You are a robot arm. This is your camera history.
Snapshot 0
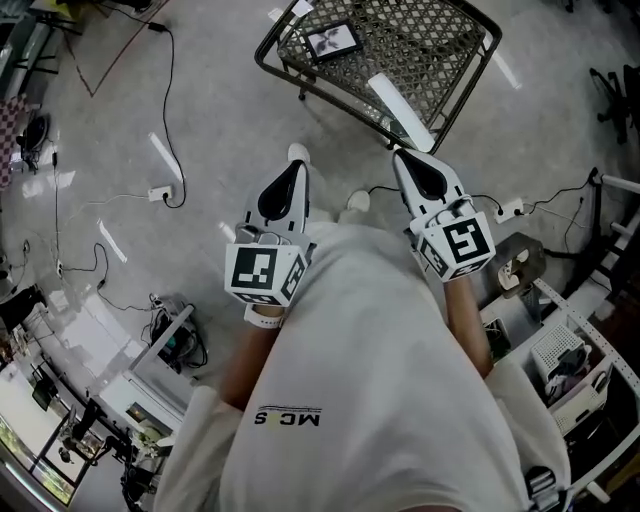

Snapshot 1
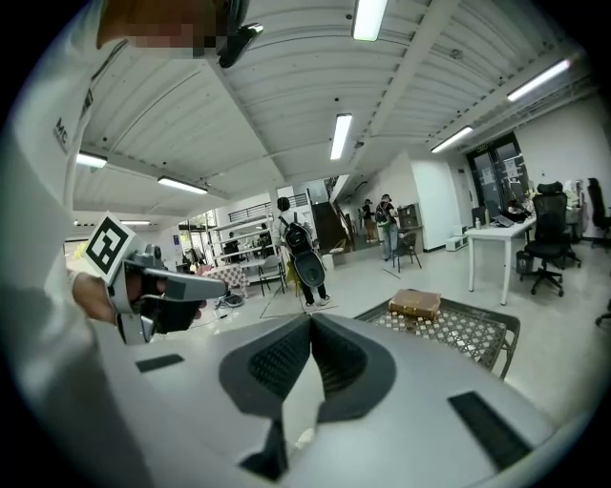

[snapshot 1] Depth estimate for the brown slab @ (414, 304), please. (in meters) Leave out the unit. 0.53
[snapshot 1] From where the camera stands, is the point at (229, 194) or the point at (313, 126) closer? point at (313, 126)
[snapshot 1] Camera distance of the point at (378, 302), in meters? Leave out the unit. 1.77
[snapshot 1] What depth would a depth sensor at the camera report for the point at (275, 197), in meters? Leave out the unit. 3.98
